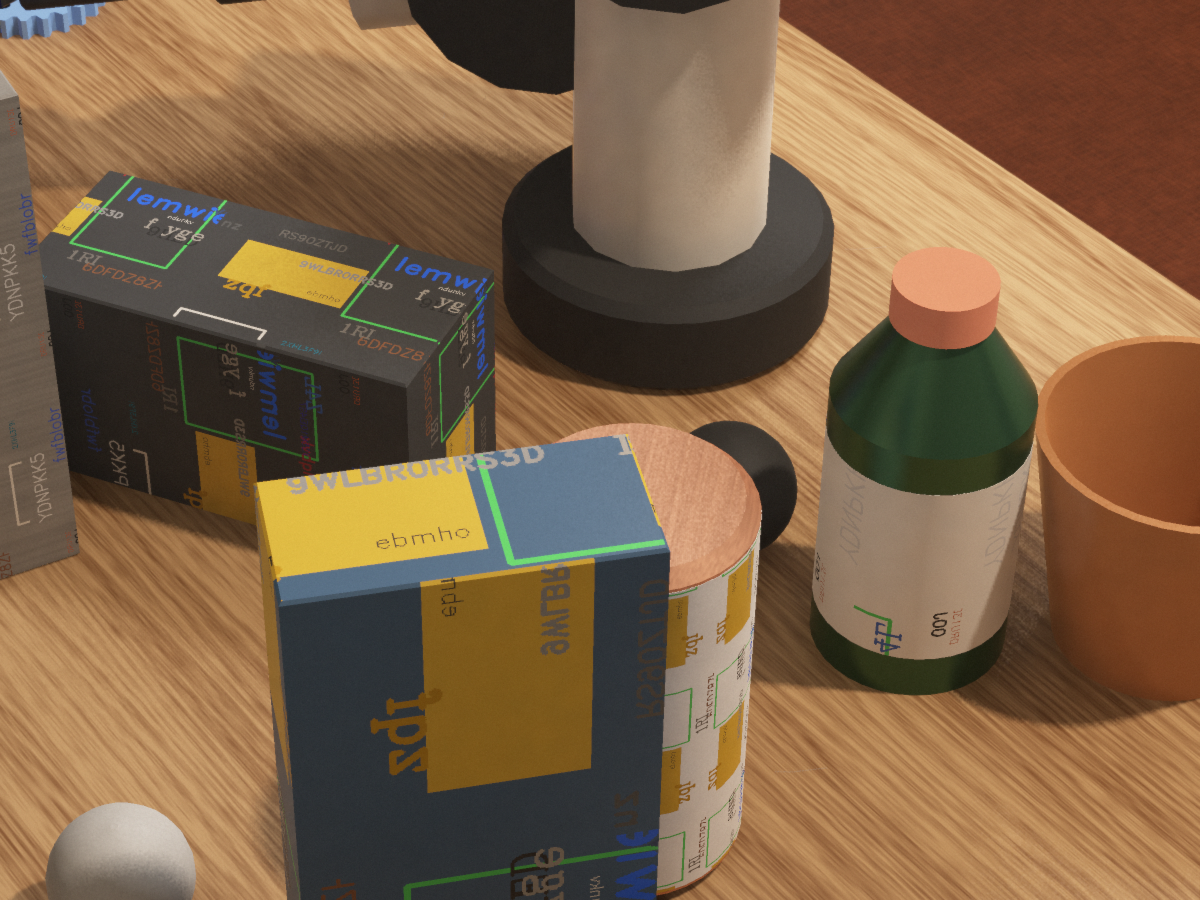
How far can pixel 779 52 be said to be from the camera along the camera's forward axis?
3.739ft

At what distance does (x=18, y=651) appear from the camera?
34.48 inches

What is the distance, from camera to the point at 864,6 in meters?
2.726

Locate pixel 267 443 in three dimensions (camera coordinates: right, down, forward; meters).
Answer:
(-0.102, -0.002, 0.895)

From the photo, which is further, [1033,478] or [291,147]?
[291,147]

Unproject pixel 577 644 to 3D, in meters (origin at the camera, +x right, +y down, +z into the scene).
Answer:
(-0.005, 0.045, 0.670)

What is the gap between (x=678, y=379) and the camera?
0.969 metres

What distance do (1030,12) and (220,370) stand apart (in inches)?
76.69

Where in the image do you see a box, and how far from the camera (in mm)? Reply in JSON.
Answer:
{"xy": [256, 346], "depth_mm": 872}

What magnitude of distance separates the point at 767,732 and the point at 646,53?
0.220 meters

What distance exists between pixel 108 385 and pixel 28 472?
0.043m

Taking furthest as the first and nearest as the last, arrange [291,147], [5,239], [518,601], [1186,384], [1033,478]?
[291,147], [1033,478], [1186,384], [5,239], [518,601]

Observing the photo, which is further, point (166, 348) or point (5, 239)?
point (166, 348)

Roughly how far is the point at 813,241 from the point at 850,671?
0.177 m

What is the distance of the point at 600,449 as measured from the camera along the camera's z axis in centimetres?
68.4

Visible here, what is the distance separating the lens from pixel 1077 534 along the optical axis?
833mm

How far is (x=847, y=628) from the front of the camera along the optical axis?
86.1 centimetres

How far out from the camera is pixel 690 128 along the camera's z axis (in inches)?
36.75
